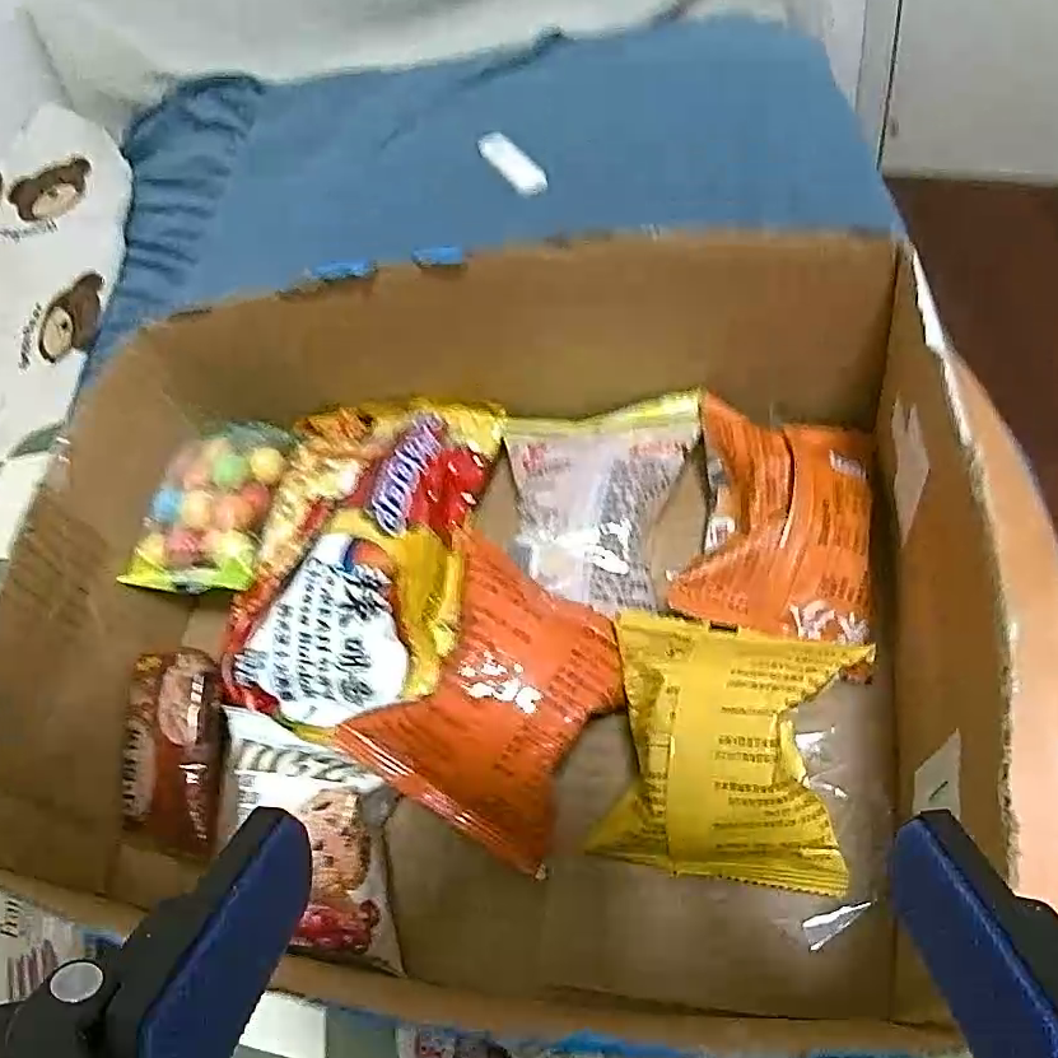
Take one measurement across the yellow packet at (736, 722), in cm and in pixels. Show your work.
Actual size ≈ 7.7 cm
Endpoints: (714, 877), (749, 634)
Size in pixels = sqrt((749 - 714)^2 + (877 - 634)^2) = 246 px
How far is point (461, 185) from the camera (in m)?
1.006
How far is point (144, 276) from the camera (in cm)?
101.2
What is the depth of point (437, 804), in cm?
25.4
